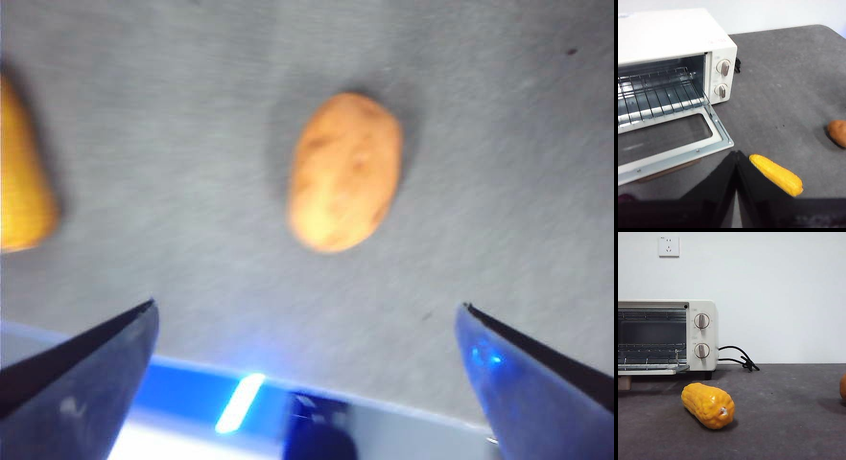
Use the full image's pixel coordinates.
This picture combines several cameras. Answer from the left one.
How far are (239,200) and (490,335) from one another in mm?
242

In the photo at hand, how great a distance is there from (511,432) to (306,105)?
262 millimetres

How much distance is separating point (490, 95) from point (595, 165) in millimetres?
81

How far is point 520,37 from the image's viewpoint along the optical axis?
0.278m

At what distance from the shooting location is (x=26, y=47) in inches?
12.43

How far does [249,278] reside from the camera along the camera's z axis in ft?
1.034

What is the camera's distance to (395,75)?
290 millimetres

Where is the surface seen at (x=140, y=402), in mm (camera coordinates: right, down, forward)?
(-28, 28, 69)

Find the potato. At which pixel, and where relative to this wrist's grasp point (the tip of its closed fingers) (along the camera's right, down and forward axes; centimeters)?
(344, 170), offset (1.8, -6.0, 11.8)

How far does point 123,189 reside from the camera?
0.318 metres

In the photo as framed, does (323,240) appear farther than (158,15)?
No

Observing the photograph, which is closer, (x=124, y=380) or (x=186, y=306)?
(x=124, y=380)

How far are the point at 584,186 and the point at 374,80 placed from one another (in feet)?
0.504

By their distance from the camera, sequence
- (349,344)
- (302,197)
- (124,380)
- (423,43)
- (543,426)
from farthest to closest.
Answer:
(349,344) > (423,43) > (302,197) > (124,380) > (543,426)

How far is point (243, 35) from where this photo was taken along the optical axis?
298mm

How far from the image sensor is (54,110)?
1.042ft

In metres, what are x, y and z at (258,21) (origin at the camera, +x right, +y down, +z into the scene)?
(-0.038, -0.141, 0.296)

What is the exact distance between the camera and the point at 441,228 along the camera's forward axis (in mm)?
297
